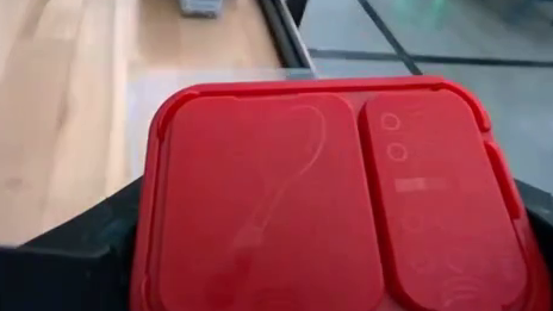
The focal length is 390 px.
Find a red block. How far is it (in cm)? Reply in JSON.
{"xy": [320, 200], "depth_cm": 6.3}
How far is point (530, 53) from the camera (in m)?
2.52
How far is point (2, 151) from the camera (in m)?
0.26
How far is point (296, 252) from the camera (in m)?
0.06
